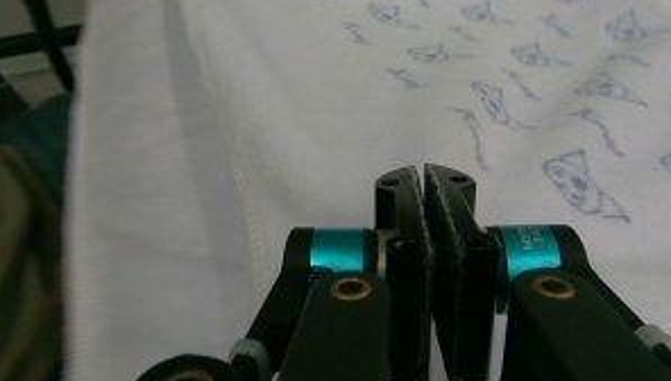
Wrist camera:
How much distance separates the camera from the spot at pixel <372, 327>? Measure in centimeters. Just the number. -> 6.2
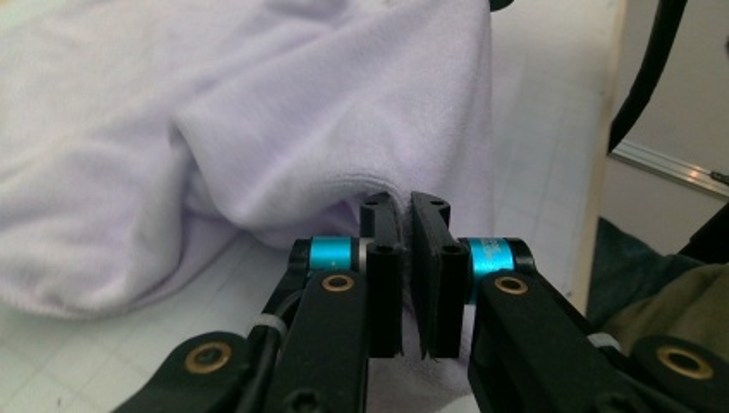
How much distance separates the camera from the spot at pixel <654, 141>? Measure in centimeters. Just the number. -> 122.7
